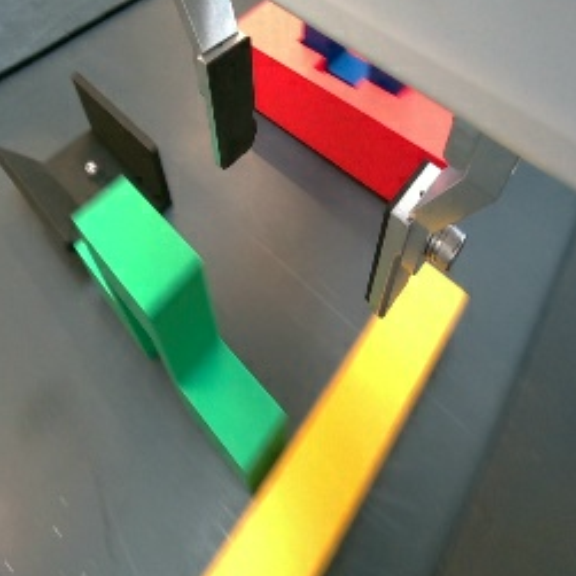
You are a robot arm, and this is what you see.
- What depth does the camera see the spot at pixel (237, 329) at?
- 26.0 cm
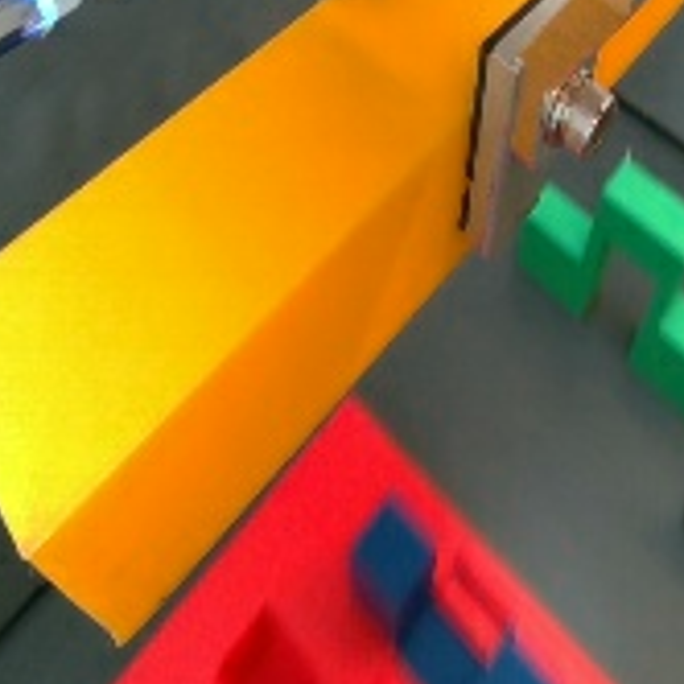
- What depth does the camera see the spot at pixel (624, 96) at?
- 56.9 cm
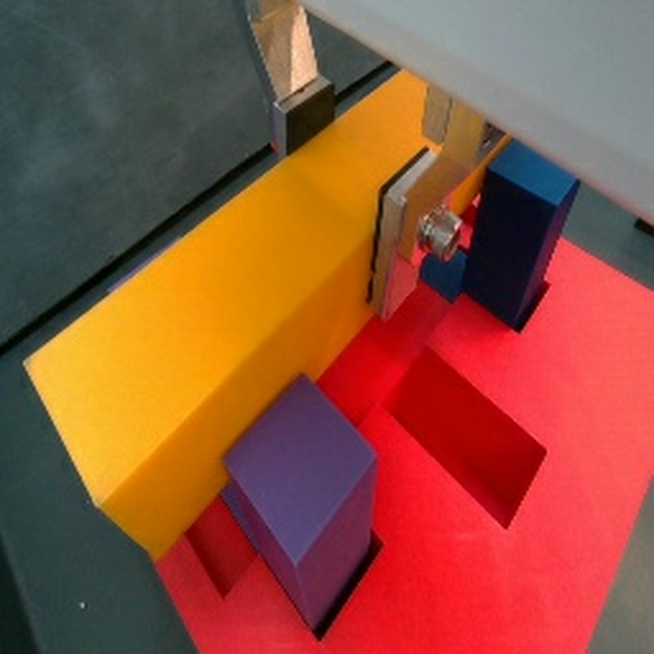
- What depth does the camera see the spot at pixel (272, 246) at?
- 11.3 cm
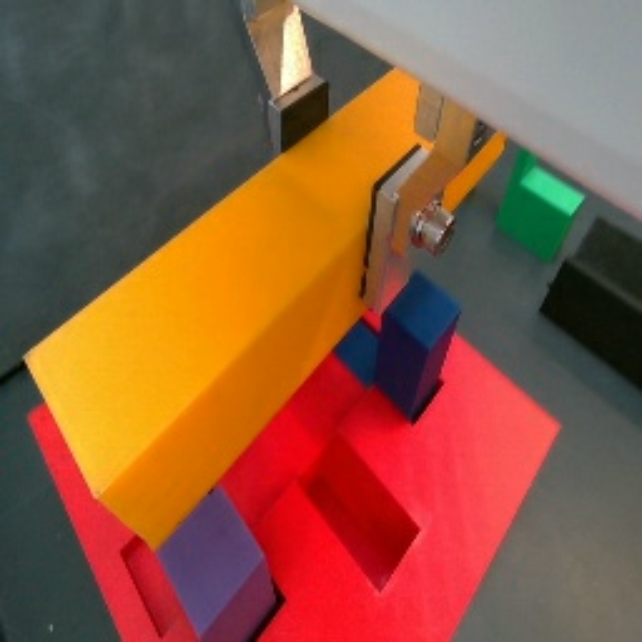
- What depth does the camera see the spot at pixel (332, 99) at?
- 47.4 cm
